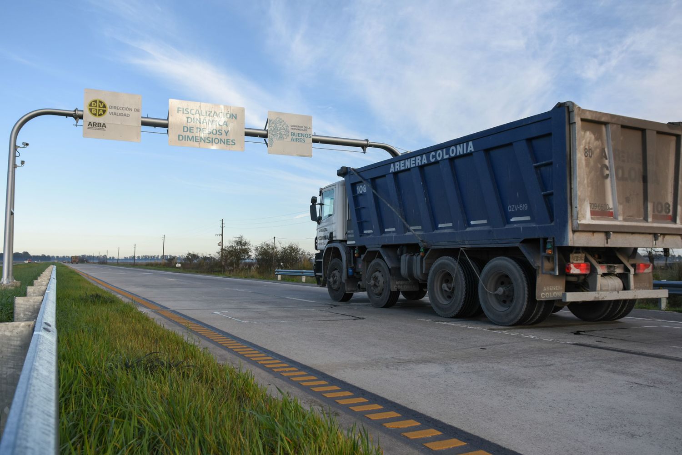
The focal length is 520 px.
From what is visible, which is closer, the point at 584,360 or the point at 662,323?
the point at 584,360

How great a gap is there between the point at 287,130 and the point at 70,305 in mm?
10952

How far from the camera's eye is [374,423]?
3.81 m

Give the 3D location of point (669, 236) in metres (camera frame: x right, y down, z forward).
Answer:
(5.60, 0.15, 8.82)

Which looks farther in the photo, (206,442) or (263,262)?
(263,262)

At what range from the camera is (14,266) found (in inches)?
1928

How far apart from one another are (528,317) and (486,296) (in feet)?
2.85

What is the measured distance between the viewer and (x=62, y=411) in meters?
3.05

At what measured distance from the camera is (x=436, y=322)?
962 cm

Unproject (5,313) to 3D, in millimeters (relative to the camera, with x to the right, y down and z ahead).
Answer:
(-5029, 1294, 7766)

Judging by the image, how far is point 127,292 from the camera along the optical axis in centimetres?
1716

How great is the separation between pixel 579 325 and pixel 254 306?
7259 mm

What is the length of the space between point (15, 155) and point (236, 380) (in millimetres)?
15855

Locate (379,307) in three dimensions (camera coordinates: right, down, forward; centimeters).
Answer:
(93, 191, 1239)

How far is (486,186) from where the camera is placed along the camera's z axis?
30.0 feet

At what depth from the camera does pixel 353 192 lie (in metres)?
13.5

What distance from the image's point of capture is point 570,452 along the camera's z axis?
3254 mm

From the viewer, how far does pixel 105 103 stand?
1700 cm

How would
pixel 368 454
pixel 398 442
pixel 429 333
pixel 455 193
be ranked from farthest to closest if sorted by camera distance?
pixel 455 193
pixel 429 333
pixel 398 442
pixel 368 454

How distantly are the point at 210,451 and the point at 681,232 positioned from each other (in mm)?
8968

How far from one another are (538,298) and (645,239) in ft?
7.21

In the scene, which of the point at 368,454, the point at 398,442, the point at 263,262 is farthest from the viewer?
the point at 263,262

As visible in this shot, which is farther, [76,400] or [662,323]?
[662,323]
